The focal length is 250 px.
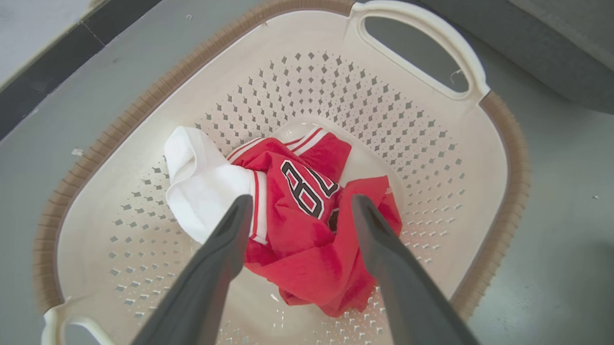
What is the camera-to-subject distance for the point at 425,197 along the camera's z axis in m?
0.22

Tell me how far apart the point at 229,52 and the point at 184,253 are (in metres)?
0.21

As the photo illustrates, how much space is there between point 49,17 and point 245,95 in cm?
29.4

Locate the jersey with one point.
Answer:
(309, 230)

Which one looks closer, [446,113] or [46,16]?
[446,113]

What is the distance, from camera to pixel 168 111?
0.19m

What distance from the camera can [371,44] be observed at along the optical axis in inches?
7.32

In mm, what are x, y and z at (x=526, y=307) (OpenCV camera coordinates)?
(217, 134, 233)

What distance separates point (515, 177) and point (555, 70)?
192mm

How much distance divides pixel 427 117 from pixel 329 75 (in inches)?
3.73

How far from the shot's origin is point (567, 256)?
0.24m

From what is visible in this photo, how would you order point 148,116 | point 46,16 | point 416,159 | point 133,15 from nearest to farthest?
point 148,116 < point 416,159 < point 46,16 < point 133,15

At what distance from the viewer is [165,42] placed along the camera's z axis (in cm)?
38.1

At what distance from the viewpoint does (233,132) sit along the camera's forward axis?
0.25m

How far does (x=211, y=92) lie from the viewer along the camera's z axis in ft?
0.68

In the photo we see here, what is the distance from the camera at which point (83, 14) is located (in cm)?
31.0

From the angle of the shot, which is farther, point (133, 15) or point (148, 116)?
point (133, 15)

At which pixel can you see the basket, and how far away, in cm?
(440, 142), 19.6 cm

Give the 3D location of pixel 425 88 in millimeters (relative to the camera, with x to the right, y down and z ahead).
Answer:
(87, -62, 181)
